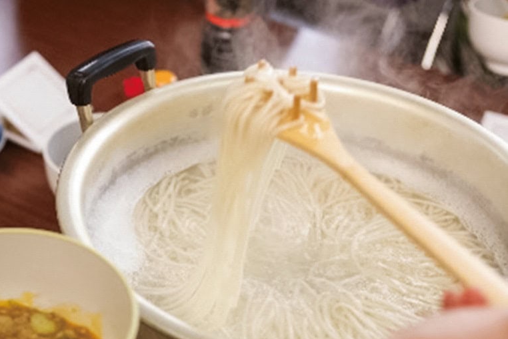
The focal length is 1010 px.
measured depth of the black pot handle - 91.4 centimetres
